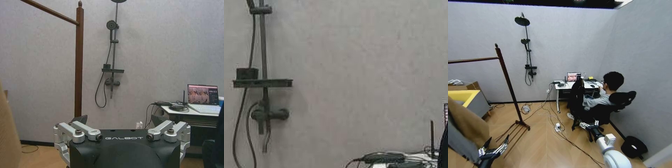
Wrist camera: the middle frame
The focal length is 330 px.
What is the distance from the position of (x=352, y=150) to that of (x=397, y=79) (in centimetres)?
44.4

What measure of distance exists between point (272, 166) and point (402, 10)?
107.2 centimetres

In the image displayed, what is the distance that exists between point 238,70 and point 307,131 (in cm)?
46.2

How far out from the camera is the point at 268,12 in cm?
174.7

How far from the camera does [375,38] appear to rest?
1.701 m

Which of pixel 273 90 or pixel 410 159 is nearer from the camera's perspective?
pixel 410 159

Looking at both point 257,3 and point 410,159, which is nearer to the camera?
point 410,159

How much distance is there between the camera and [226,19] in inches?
72.93

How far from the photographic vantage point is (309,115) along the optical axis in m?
1.772

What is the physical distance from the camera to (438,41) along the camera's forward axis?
1640 millimetres

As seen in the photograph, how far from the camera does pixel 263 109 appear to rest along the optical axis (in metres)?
1.756

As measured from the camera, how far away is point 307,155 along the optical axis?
69.91 inches

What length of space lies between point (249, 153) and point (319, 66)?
61.7 centimetres

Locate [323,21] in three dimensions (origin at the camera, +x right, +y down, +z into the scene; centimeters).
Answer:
(-5.6, -31.6, 175.3)

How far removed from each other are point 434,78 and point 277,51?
2.698 feet

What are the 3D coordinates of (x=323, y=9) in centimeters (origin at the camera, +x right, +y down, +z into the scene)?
(-5.9, -37.5, 175.2)

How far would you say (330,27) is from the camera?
174.6 cm

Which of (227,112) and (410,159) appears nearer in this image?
(410,159)

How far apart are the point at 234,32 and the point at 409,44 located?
92.0 centimetres

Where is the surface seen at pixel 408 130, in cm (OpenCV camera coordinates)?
(37.6, 24.0, 167.2)

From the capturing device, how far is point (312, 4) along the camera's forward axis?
176.4 centimetres
